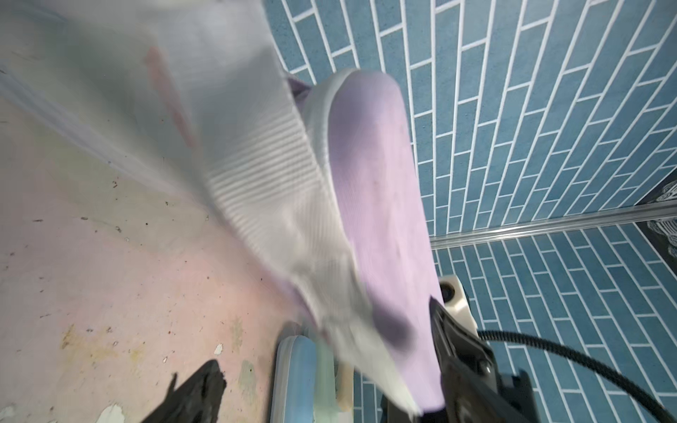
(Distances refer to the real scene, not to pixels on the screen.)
est. distance the spot at 551,111 to the spot at 97,163: 68.5 cm
distance the spot at 130,362 to the spot at 181,214: 12.4 cm
the spot at 551,111 z distance from camera: 45.9 cm
the spot at 130,362 depth estimate: 18.1 cm
nearer of the spot at 459,44 and the spot at 295,399: the spot at 295,399
